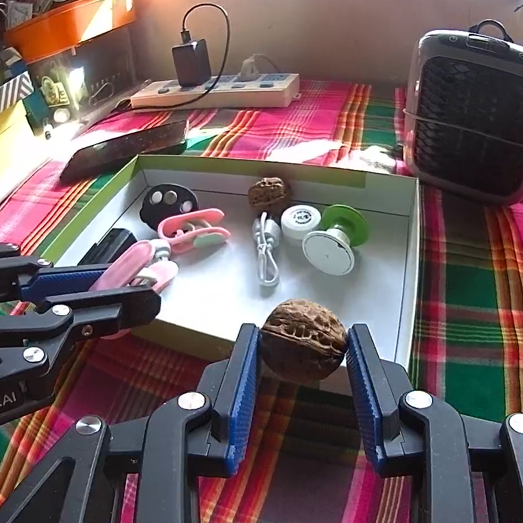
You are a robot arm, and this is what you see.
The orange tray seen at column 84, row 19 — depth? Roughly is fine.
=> around 40 centimeters
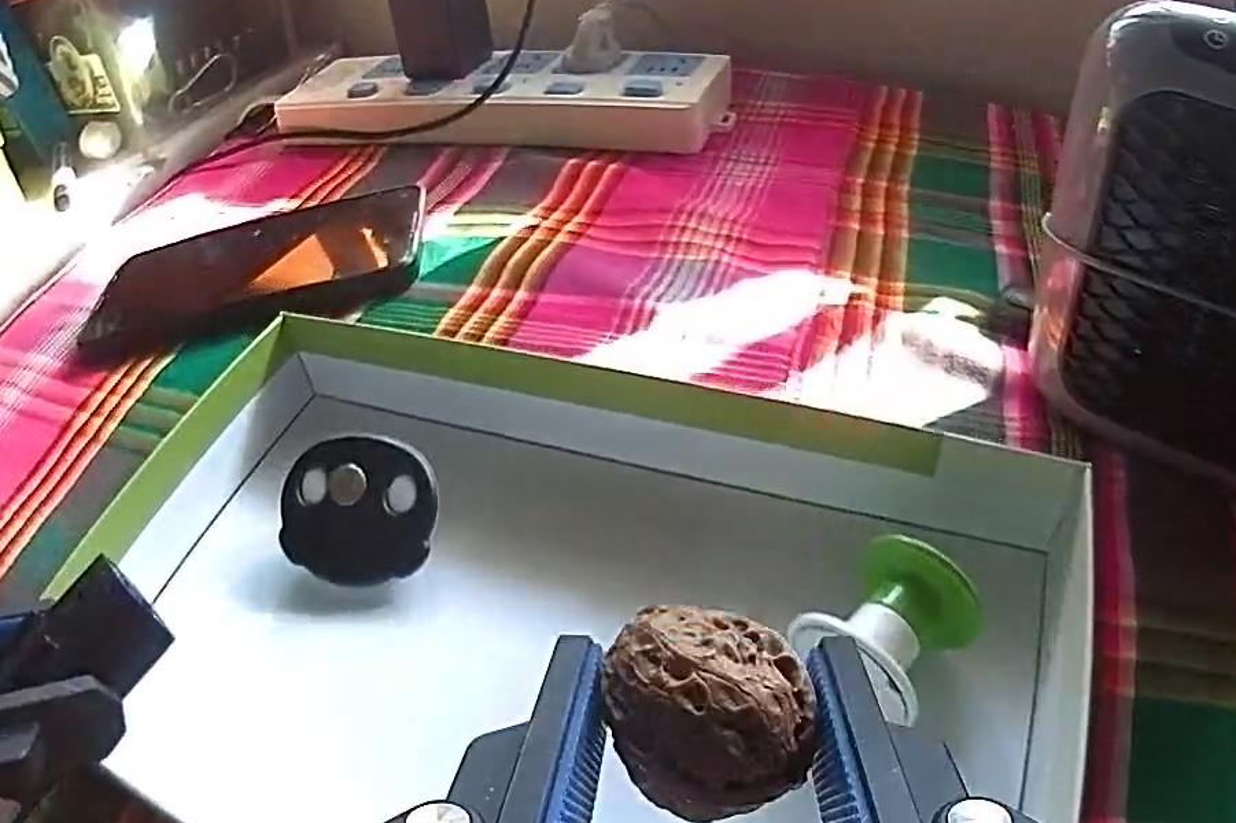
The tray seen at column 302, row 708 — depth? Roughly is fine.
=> around 19 centimeters
